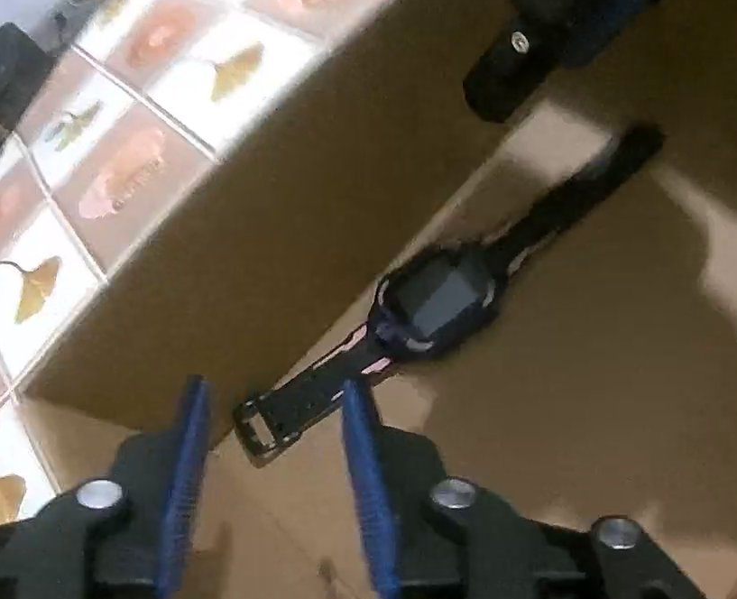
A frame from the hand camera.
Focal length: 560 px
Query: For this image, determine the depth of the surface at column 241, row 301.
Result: about 19.4 cm
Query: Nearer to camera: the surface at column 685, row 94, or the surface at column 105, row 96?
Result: the surface at column 685, row 94
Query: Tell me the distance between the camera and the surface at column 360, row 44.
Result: about 15.9 cm
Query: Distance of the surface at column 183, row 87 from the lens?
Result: about 33.7 cm
